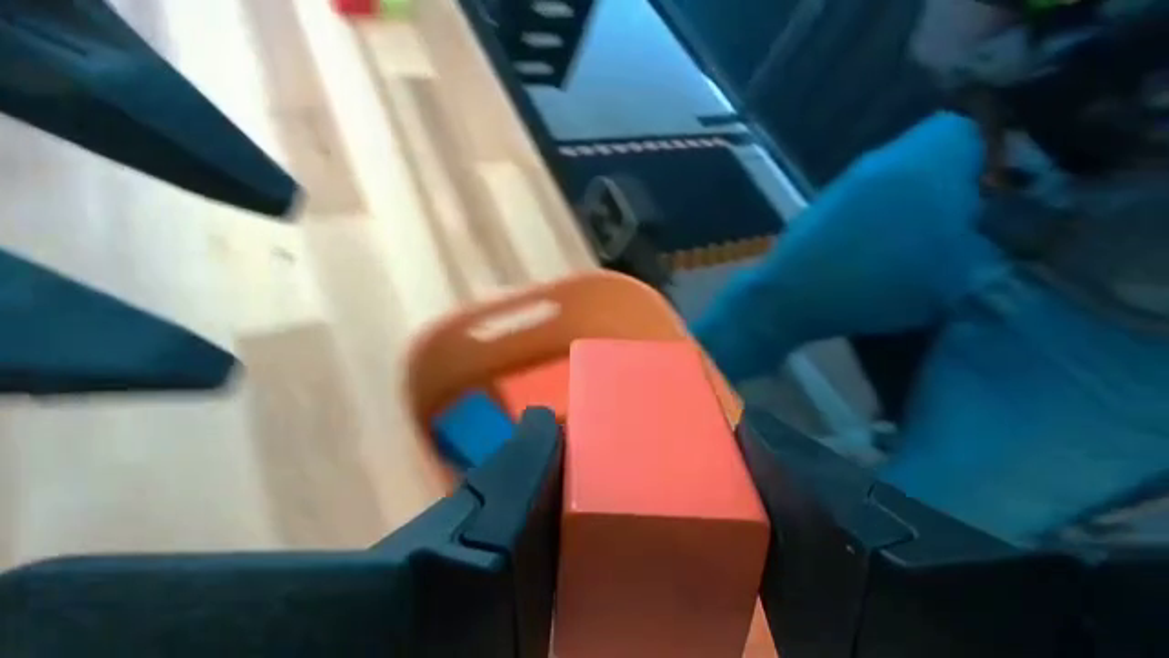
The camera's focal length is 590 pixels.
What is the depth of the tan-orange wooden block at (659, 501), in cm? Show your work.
Real size ≈ 2.8 cm
Edge pixels: (566, 496), (761, 507)
Size in pixels = √((761 - 566)² + (507 - 496)²) = 195 px
Depth = focal length · real size / size in pixels = 590 · 2.8 / 195 = 8.5 cm
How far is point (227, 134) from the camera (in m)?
0.122
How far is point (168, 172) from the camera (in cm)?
11.0
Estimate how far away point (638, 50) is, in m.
2.279
